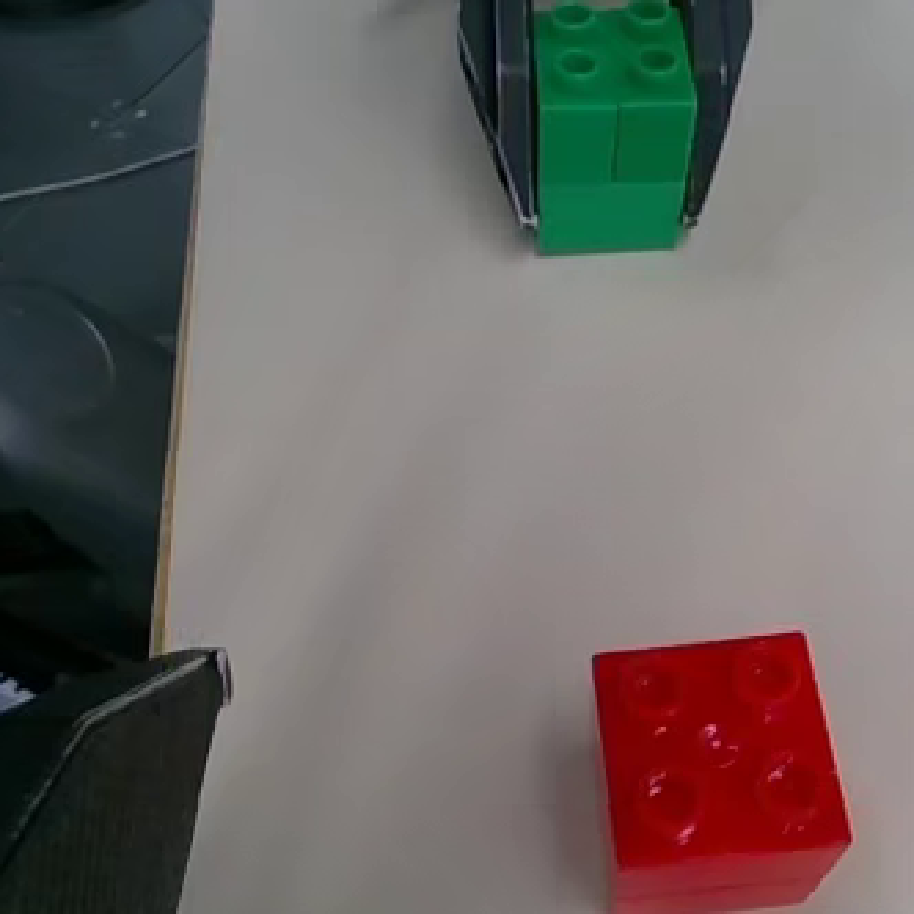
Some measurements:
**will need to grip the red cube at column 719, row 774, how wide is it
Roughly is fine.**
about 3 centimetres

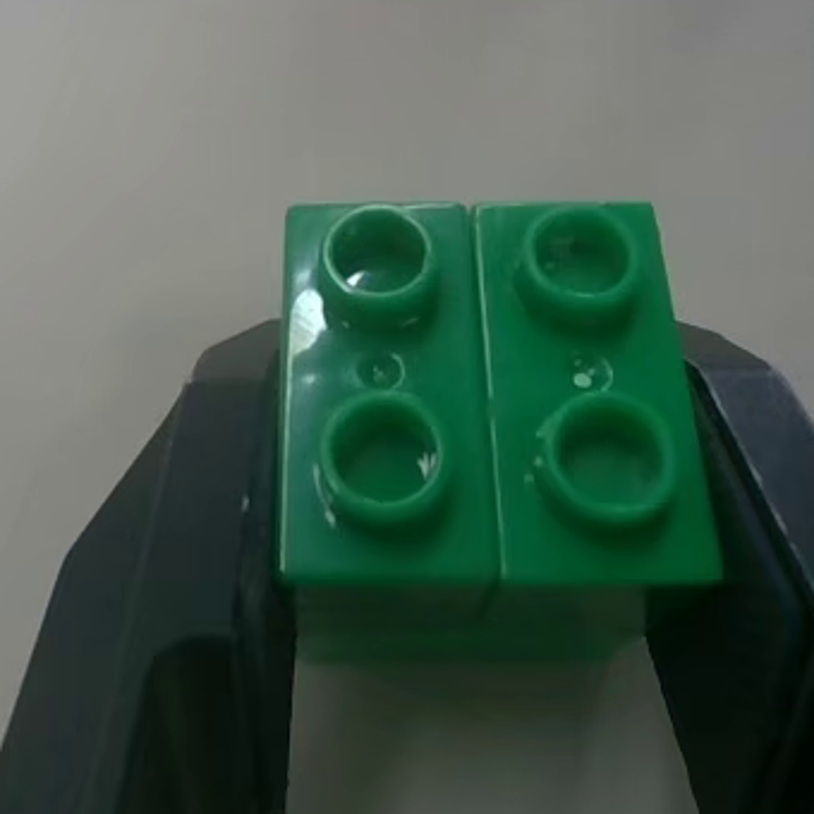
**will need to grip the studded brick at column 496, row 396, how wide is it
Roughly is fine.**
about 3 centimetres

